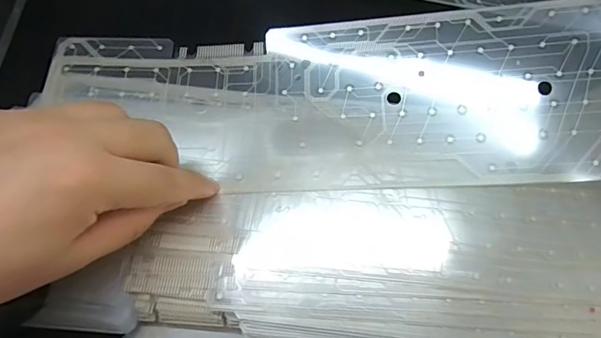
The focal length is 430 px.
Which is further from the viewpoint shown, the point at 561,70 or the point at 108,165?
the point at 561,70

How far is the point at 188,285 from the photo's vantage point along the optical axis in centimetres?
24.6

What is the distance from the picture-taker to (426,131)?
0.848ft

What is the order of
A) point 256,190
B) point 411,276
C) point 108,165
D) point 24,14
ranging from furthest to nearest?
point 24,14 > point 256,190 > point 411,276 > point 108,165

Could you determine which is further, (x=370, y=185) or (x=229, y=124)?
(x=229, y=124)

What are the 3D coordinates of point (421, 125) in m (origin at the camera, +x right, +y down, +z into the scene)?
(0.076, -0.027, 0.259)

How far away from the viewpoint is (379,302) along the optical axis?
0.757 ft

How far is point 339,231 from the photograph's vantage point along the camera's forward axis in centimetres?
24.4

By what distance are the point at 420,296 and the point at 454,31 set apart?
0.163 metres

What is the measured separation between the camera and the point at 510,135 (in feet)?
0.811

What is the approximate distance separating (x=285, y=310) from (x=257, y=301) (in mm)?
16

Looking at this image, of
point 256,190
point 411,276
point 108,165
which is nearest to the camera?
point 108,165

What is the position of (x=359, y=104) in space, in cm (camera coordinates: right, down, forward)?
(3.8, -4.2, 27.0)

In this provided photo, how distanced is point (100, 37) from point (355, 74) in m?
0.178

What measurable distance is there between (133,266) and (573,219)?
256 millimetres

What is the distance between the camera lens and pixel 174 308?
24.8 cm

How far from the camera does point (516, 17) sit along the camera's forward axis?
0.246 m

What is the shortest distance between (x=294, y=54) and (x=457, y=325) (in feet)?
0.634

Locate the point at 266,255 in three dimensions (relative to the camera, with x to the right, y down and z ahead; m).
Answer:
(-0.018, 0.048, 0.244)

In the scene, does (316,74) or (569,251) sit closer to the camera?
(569,251)

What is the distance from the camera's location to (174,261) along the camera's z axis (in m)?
0.251

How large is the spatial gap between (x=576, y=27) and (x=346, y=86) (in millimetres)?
145

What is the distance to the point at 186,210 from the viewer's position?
0.261 metres
